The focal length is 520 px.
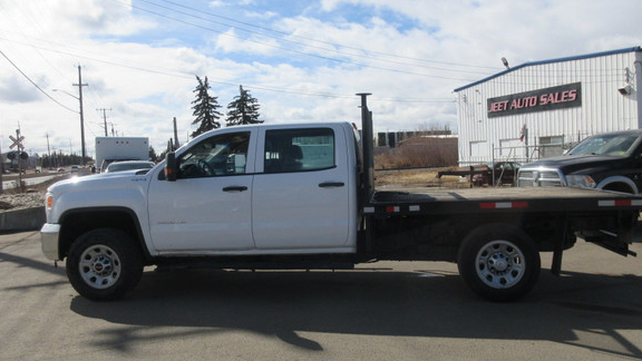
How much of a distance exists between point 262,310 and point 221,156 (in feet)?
6.10

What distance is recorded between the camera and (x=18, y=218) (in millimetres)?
14175

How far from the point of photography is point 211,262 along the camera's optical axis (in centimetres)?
615

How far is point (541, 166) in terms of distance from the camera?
9.95 m

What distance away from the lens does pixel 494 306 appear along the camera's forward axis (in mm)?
5665

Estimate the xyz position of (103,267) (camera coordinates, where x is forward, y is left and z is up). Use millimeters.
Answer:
(6234, 2602, -1046)

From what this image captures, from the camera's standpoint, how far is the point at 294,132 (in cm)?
619

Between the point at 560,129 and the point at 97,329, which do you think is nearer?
the point at 97,329

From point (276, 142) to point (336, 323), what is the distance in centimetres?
221

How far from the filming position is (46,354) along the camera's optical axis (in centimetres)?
463

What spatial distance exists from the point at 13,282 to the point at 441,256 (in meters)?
6.00

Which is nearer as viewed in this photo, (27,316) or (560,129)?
(27,316)

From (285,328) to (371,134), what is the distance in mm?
2610

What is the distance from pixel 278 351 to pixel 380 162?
48845mm

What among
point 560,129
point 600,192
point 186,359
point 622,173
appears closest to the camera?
point 186,359

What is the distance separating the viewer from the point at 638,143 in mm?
9617

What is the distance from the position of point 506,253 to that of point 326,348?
2457mm

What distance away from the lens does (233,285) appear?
691 centimetres

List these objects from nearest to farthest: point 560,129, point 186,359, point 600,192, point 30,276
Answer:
point 186,359 → point 600,192 → point 30,276 → point 560,129

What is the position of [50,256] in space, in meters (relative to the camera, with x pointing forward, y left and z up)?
(6.31, 3.26, -0.92)

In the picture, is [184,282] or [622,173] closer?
[184,282]

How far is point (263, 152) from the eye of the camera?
611 centimetres

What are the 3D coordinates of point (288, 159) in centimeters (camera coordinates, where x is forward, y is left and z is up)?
(608, 38, 24)
